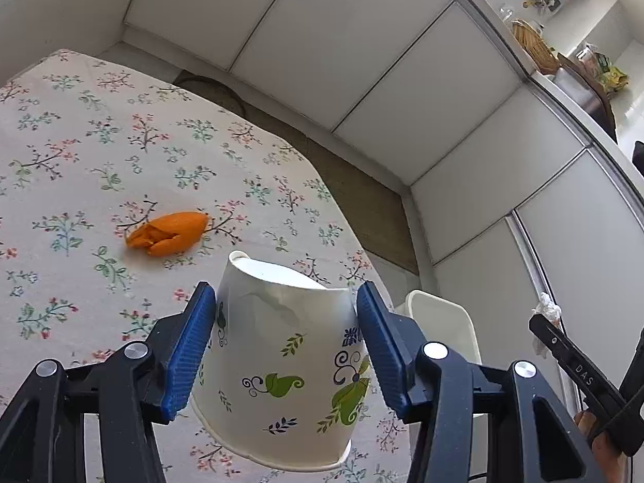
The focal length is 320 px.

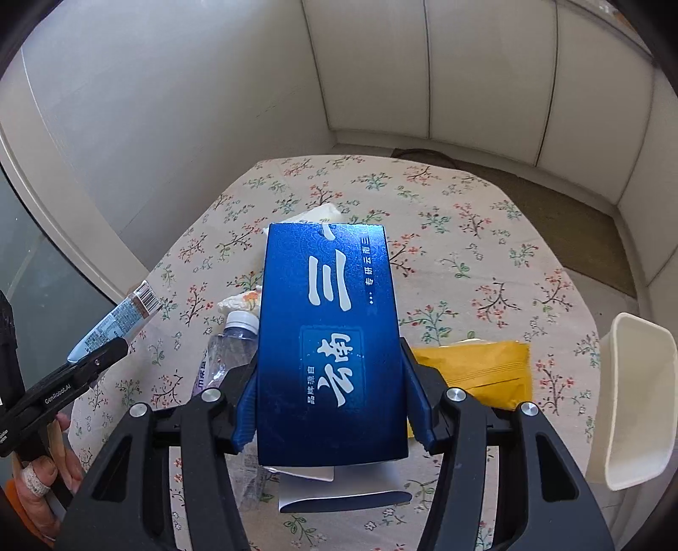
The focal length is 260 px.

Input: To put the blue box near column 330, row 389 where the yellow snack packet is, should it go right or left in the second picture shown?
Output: right
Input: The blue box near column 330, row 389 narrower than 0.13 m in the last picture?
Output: yep
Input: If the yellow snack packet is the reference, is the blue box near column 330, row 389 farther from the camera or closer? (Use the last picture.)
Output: closer
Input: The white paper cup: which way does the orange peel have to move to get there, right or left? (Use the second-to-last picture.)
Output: right
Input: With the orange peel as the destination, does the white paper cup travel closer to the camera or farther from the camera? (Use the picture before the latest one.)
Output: farther
